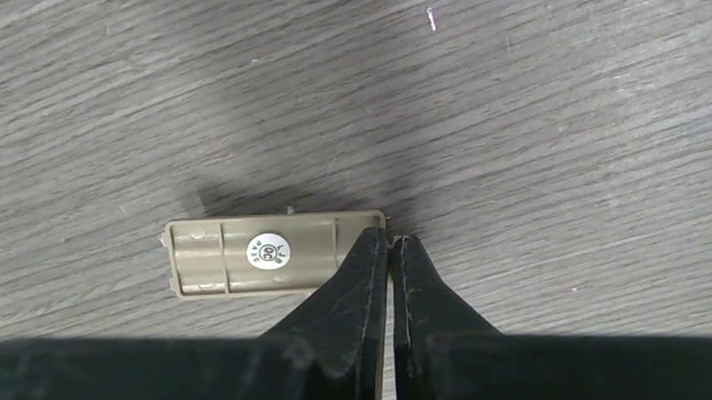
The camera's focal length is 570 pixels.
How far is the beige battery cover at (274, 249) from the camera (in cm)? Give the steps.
Physical size ≈ 2.1 cm
Endpoints: (273, 215), (277, 295)
Apparent size = √((277 − 273)² + (295 − 215)²) = 80 px
Depth = focal length × physical size / apparent size = 570 × 2.1 / 80 = 15.0 cm
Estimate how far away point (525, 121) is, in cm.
14.0
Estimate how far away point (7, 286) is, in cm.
17.0
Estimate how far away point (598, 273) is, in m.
0.16
